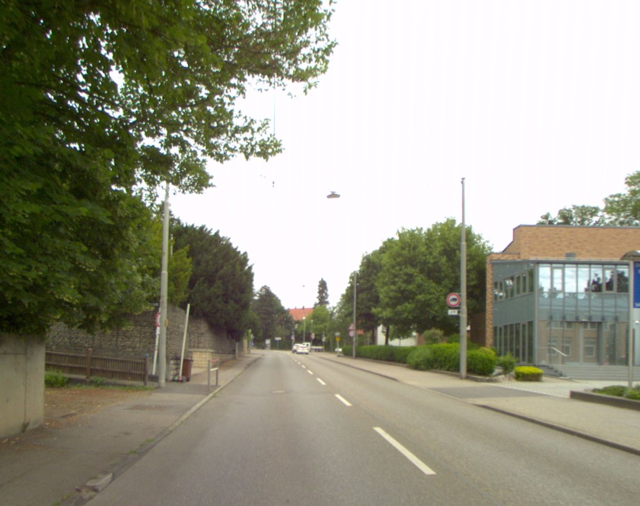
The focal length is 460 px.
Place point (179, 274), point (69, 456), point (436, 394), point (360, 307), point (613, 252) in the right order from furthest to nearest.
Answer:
point (360, 307) → point (613, 252) → point (179, 274) → point (436, 394) → point (69, 456)

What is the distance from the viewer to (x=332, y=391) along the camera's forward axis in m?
14.3

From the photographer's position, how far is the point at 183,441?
7358 millimetres

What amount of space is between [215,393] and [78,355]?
4.75 meters

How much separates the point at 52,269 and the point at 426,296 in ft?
102

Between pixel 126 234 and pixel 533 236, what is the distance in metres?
31.2

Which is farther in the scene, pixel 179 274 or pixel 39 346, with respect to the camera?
pixel 179 274

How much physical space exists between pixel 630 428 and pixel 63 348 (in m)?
18.0

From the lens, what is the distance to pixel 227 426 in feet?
29.1

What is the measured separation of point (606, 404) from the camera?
11791mm

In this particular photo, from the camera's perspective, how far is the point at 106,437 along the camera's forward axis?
716cm

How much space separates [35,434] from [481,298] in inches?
1448

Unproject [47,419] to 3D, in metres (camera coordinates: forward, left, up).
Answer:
(8.39, 5.58, -3.33)

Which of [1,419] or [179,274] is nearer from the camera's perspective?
[1,419]

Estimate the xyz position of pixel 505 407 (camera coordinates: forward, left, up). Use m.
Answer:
(11.37, -4.59, -3.88)

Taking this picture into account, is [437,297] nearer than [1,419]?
No

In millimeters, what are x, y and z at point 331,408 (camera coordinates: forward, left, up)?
(10544, -255, -3716)

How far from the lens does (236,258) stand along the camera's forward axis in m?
32.5

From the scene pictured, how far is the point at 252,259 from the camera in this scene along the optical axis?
34.1 metres

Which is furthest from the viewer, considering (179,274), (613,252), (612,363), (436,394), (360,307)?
(360,307)

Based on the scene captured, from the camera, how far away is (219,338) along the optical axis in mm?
30583

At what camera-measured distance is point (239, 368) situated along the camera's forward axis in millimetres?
27907

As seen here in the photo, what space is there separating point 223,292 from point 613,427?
73.9 feet
